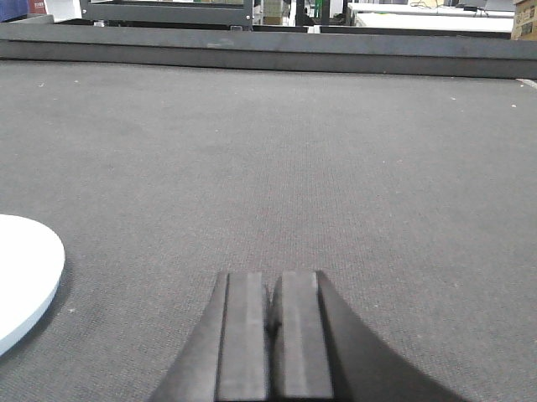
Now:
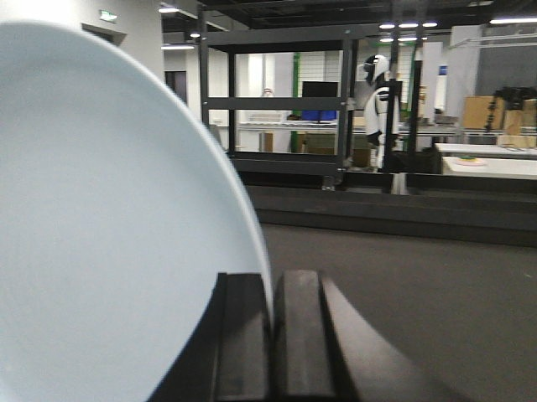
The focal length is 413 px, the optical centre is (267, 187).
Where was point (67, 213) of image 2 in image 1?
out of view
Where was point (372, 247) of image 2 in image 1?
[288, 83]
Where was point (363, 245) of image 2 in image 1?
[277, 82]
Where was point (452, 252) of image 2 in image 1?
[374, 83]
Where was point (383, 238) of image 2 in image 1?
[299, 75]
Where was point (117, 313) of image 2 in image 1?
out of view
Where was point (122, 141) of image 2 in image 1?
out of view
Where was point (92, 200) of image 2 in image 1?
out of view
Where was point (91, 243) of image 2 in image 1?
out of view
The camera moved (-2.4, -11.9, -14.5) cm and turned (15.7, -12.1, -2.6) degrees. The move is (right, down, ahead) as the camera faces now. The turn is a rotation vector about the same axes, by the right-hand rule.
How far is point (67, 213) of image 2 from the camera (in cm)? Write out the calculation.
Same point in image 1: out of view, so can't triangulate
Estimated depth ≈ 16.1 cm
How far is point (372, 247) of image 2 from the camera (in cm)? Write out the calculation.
Same point in image 1: (288, 83)
Lens distortion: small
With the camera's turn undone = (288, 83) rotated by (-15.7, 12.1, 2.6) degrees = (378, 200)
Shift in y = 200 - 247 = -47 px
Pixels from centre = 200 - 187 = 13 px
Depth = (focal length · move down - pixels from centre · move ahead) / shift = (413 · (-11.9) - 13 · (-14.5)) / (-47) = (-4914.7 - (-188.5)) / (-47) = -4726.2 / (-47) = 100.6 cm
